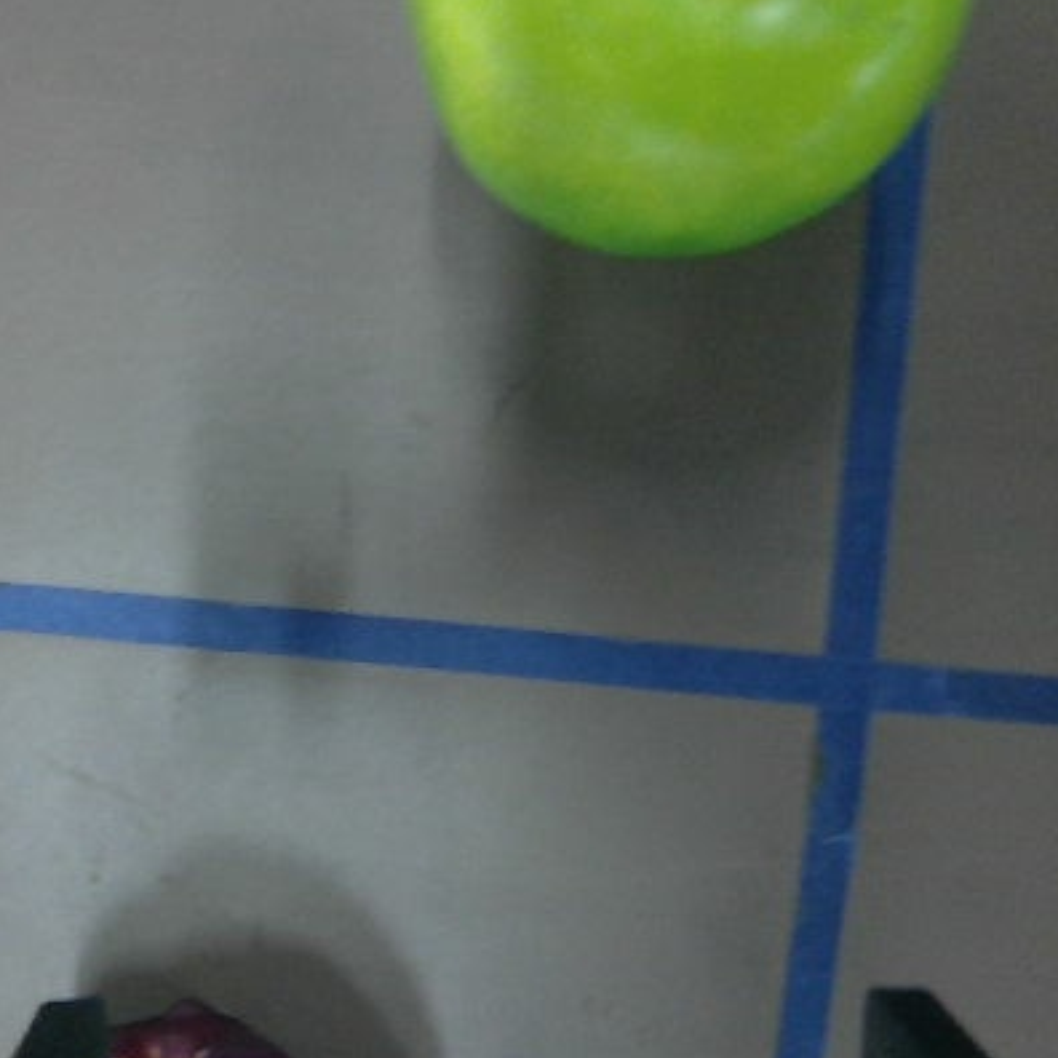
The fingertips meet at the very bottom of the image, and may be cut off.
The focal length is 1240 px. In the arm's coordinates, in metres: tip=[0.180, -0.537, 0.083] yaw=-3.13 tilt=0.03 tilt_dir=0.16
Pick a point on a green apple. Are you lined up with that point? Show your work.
Green apple: pixel (669, 92)
Where the gripper would land: (459, 810)
Error right in the picture: about 0.028 m
Error up in the picture: about 0.120 m
Picture right, in the arm's axes = (cos(yaw), sin(yaw)) = (cos(-3.13), sin(-3.13)) = (-1.000, -0.012)
Picture up, in the arm's axes = (-sin(yaw), cos(yaw)) = (0.012, -1.000)
Move = error right * picture right + error up * picture up = 0.028 * (-1.000, -0.012) + 0.120 * (0.012, -1.000) = (-0.027, -0.120) m
New position = tip + move = (0.180, -0.537) + (-0.027, -0.120) = (0.153, -0.657) m
Length of the move = sqrt((-0.027)^2 + (-0.120)^2) = 0.123 m
Lined up (within 0.02 m)? 0.123 >= 0.02, so no
